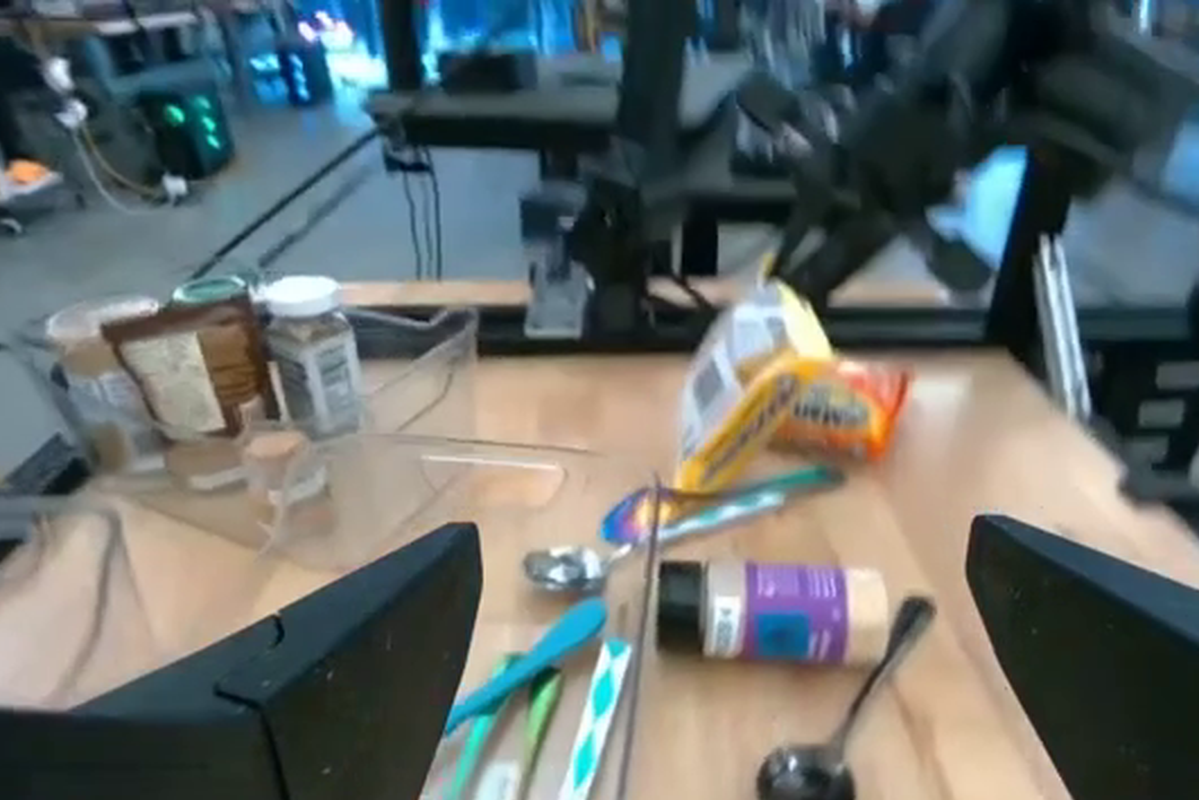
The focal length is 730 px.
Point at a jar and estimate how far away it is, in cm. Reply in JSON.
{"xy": [308, 335], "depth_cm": 48.3}
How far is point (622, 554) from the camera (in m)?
0.432
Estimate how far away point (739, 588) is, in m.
0.350
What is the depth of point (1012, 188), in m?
0.616
